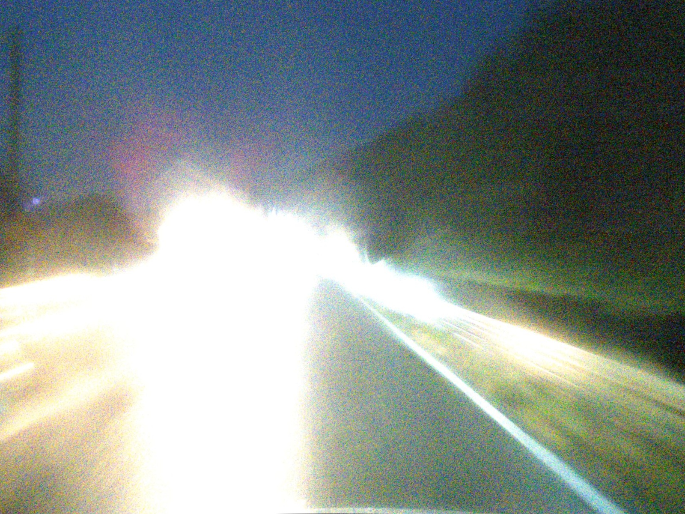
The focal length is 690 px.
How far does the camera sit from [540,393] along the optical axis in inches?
290

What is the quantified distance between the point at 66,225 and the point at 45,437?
1535cm

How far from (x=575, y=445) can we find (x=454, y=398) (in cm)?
194

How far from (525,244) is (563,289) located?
25.8 feet

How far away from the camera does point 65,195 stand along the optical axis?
22532 mm

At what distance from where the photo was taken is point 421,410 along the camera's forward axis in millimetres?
7203

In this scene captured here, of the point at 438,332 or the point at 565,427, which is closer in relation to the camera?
the point at 565,427

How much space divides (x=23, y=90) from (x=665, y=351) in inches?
907

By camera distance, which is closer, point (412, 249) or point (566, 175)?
point (566, 175)

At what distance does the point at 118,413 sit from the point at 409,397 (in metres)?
3.13

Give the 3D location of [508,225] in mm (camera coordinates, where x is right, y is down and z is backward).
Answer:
(6026, -1078, -25143)

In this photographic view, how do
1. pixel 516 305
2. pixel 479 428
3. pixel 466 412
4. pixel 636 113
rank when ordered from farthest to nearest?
pixel 636 113, pixel 516 305, pixel 466 412, pixel 479 428

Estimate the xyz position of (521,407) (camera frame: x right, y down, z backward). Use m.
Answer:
(1.82, 1.46, -7.08)

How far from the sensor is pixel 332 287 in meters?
78.7

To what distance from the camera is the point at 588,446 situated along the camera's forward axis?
5548 mm

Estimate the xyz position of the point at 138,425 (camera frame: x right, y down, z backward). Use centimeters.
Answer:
(-184, 145, -620)

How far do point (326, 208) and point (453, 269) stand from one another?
5379cm

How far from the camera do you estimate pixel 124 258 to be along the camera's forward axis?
26.4 meters

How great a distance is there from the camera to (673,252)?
12127 mm

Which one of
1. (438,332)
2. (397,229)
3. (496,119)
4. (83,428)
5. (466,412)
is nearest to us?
(83,428)

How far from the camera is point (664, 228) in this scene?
1373 cm

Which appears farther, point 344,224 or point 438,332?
point 344,224

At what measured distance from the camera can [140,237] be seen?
93.8 feet
